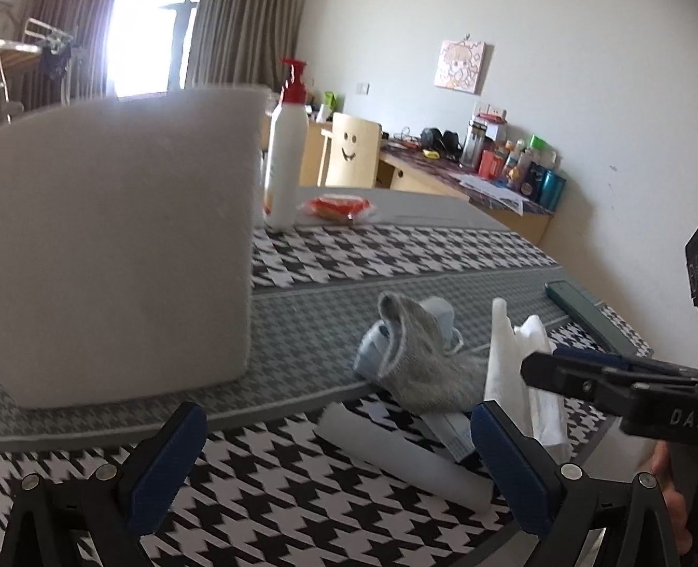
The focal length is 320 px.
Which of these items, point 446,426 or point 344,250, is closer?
point 446,426

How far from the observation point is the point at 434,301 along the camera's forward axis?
23.2 cm

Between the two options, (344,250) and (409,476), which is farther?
(344,250)

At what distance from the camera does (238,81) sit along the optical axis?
9.522ft

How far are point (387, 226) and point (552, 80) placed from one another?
1.200 m

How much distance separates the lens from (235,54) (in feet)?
8.824

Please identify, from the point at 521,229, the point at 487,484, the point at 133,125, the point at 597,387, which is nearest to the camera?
the point at 133,125

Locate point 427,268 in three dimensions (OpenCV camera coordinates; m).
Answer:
(0.089, -0.017, 0.357)

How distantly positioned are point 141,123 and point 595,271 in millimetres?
1312

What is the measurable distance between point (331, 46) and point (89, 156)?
10.099 ft

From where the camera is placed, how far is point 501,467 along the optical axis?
7.9cm

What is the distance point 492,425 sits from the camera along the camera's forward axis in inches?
3.52

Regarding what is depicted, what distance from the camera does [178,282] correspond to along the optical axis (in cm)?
12.6

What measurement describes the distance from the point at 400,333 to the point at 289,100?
279 millimetres

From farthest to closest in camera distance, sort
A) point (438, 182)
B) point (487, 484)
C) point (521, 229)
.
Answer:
point (521, 229) > point (438, 182) > point (487, 484)

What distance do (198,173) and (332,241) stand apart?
0.866ft

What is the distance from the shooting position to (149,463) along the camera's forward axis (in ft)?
0.202

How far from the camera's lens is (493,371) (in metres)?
0.160

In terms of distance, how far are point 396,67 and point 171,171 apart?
2128 mm

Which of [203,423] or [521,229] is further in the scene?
[521,229]

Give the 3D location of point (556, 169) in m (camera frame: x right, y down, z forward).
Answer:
(0.824, -0.472, 1.019)

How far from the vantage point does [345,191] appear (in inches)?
21.70

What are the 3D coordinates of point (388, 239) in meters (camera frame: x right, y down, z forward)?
(0.050, -0.056, 0.402)
